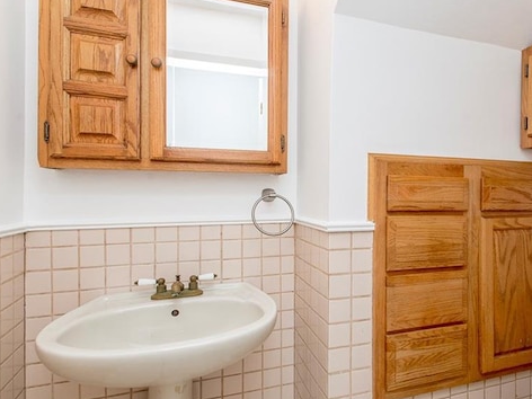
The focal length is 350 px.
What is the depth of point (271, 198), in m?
1.432
